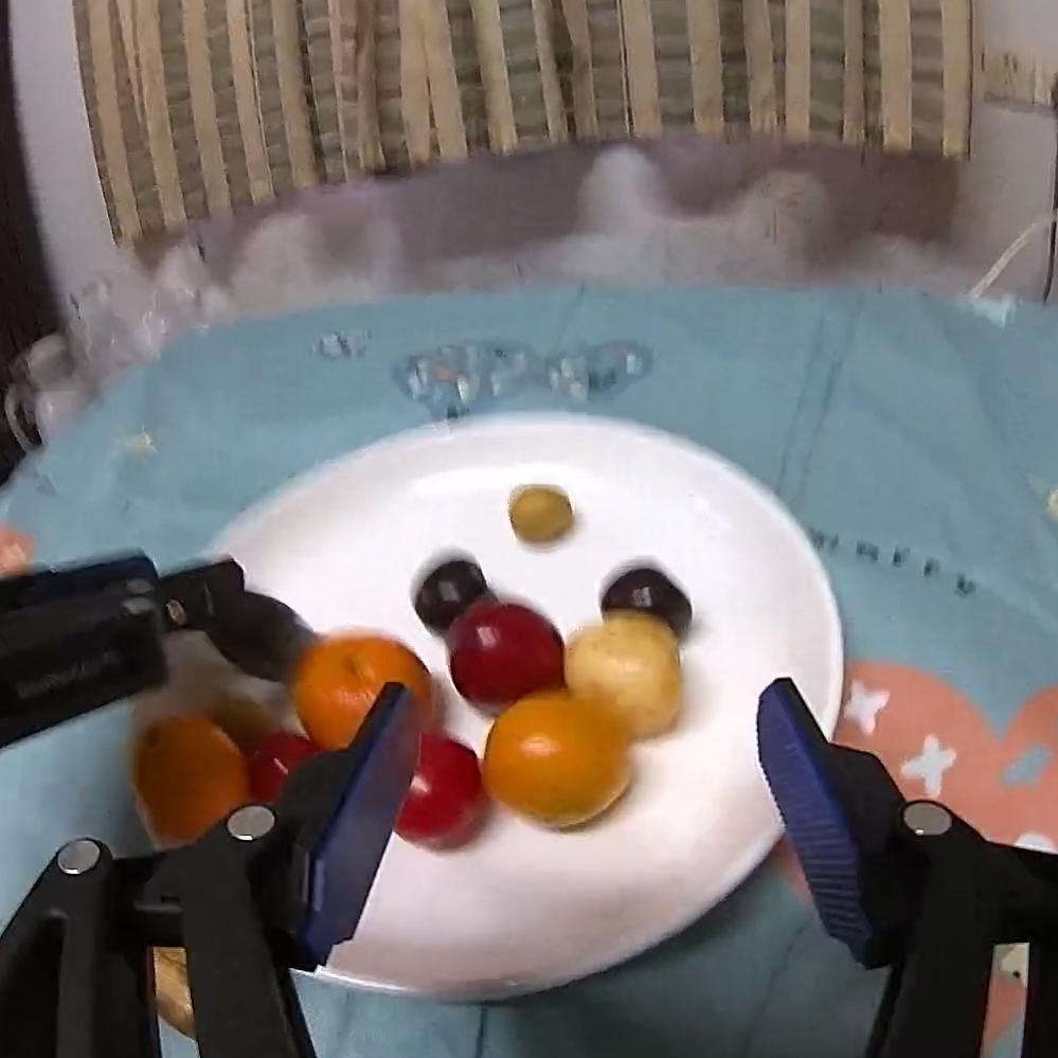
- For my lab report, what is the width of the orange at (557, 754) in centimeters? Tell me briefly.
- That'd be about 4.1 cm.
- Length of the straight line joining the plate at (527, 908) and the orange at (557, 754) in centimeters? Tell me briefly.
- About 4.6 cm, straight-line.
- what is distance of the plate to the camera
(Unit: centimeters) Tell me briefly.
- Close to 15.8 cm.
